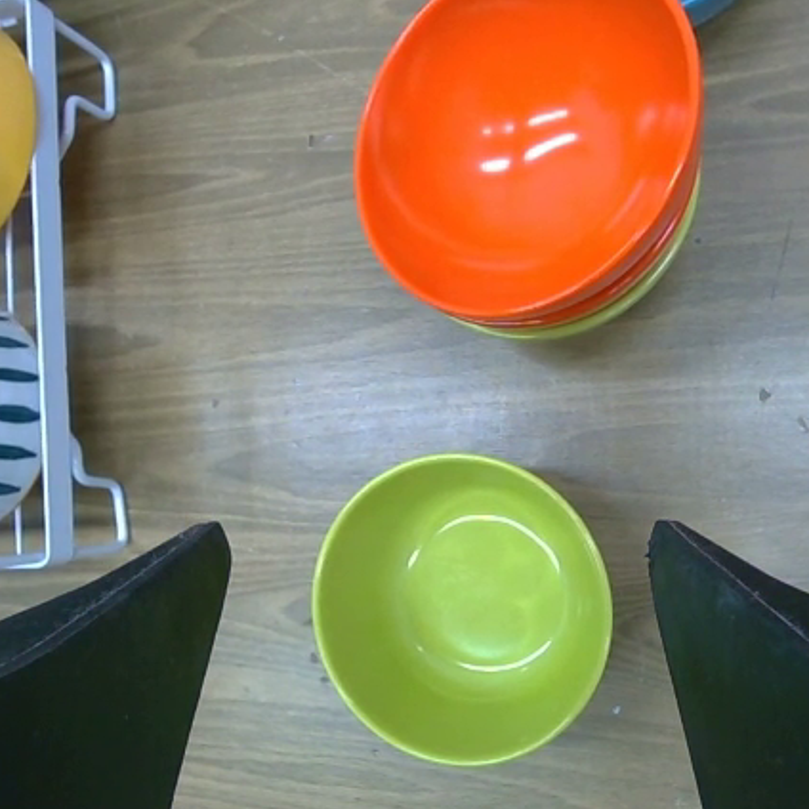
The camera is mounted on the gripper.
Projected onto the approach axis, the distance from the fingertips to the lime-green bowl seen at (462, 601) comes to 71 mm.
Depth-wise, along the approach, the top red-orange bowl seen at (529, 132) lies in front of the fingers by 152 mm.
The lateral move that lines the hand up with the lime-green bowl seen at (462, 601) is 6 mm to the right.
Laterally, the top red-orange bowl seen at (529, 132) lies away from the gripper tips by 28 mm to the right.
